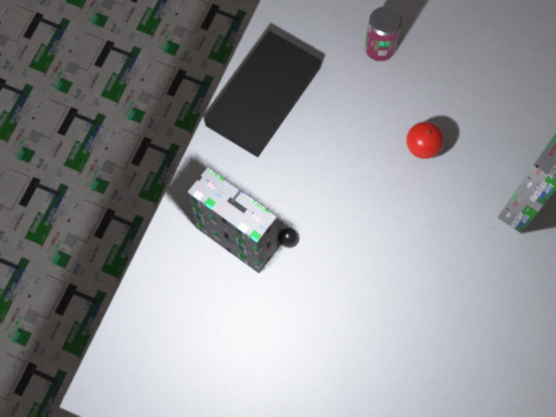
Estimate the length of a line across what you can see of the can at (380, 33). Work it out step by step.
Actual size ≈ 6.3 cm
Opposite edges: (367, 30), (398, 37)
Apparent size = √((398 - 367)² + (37 - 30)²) = 32 px
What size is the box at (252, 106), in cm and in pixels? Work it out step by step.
Actual size ≈ 24.7 cm
Opposite edges: (229, 140), (296, 46)
Apparent size = √((296 - 229)² + (140 - 46)²) = 115 px
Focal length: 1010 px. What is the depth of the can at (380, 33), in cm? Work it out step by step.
Distance = focal length × actual size / apparent size = 1010 × 6.3 / 32 = 198.8 cm
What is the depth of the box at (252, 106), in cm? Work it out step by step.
Distance = focal length × actual size / apparent size = 1010 × 24.7 / 115 = 216.9 cm
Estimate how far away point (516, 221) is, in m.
1.97
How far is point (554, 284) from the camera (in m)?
1.98
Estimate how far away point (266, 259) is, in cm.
195.2
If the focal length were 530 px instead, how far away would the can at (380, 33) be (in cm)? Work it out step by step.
Distance = focal length × actual size / apparent size = 530 × 6.3 / 32 = 104.3 cm
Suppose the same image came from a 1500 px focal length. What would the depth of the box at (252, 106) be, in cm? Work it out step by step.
Distance = focal length × actual size / apparent size = 1500 × 24.7 / 115 = 322.2 cm
